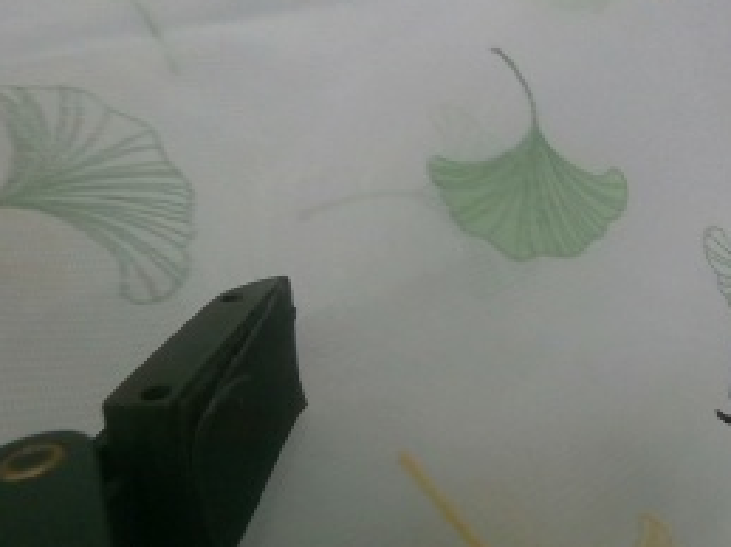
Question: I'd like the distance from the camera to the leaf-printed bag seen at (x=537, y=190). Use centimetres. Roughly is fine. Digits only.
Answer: 16

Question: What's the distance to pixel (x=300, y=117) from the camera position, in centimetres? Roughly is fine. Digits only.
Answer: 15

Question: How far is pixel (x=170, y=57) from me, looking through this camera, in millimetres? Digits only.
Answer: 156

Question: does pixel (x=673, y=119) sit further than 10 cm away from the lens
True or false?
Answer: True

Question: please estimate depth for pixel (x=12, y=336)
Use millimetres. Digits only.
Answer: 129

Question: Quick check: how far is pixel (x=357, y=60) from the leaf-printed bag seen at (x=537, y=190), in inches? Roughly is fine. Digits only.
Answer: 2

